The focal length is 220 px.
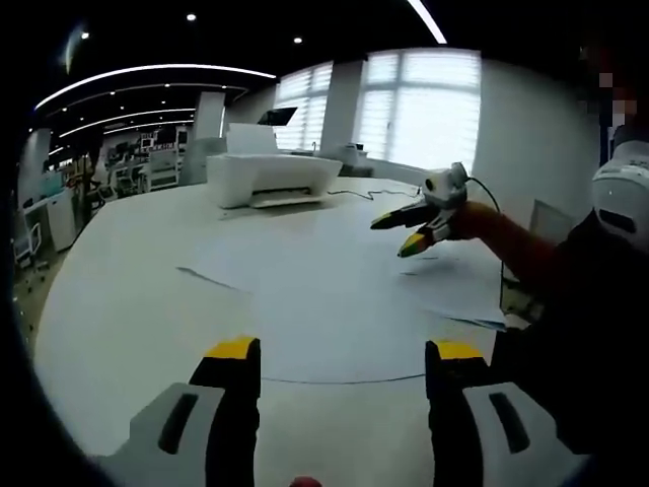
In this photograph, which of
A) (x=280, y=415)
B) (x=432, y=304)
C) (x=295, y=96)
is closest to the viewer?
(x=280, y=415)

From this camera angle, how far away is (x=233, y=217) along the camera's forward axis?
1.569ft

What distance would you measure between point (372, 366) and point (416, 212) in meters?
0.312

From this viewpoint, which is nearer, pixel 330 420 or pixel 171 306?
pixel 330 420

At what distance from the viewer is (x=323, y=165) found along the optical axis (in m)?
0.676

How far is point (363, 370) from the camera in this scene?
0.165 m

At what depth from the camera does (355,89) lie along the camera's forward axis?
258.2 centimetres

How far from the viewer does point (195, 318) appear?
0.597 ft

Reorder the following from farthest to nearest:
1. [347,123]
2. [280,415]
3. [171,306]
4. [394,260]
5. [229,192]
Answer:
1. [347,123]
2. [229,192]
3. [394,260]
4. [171,306]
5. [280,415]

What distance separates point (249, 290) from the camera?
0.246 meters

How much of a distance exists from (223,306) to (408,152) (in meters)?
2.700

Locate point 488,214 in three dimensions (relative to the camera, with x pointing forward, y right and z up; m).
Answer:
(0.324, 0.277, 0.053)

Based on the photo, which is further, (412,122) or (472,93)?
(412,122)

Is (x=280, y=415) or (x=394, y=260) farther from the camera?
(x=394, y=260)

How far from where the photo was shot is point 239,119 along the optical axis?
4892 mm

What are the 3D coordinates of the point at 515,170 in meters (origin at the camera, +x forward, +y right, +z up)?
(1.598, 1.887, 0.770)

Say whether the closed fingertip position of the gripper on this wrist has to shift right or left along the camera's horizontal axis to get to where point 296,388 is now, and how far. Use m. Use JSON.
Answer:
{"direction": "left", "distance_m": 0.032}

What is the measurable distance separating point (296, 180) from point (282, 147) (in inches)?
150.07

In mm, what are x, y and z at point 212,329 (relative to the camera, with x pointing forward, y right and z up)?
(176, -128, -87)

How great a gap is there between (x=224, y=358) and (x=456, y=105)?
2811 mm

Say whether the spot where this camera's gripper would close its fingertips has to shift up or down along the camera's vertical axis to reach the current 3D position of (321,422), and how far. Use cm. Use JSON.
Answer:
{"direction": "down", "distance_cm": 8.0}

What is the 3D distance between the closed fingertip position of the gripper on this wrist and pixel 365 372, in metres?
0.079

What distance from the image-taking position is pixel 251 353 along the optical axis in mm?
88

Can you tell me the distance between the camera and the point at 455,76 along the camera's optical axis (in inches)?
66.53

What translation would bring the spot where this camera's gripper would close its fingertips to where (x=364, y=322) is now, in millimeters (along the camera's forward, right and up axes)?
(102, 31, -38)

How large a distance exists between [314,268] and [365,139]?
2.887 m

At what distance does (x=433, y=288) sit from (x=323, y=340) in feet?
0.646
